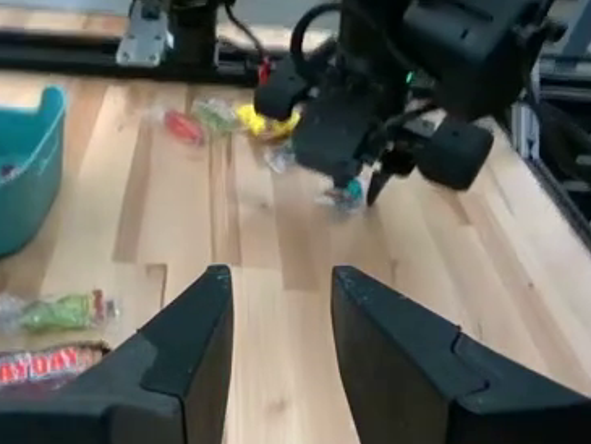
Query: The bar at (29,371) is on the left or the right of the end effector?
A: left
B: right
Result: A
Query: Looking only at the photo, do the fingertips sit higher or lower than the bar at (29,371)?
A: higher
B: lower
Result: A
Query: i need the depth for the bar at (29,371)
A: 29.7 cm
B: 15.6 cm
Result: A
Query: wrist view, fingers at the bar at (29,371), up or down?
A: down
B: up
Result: A
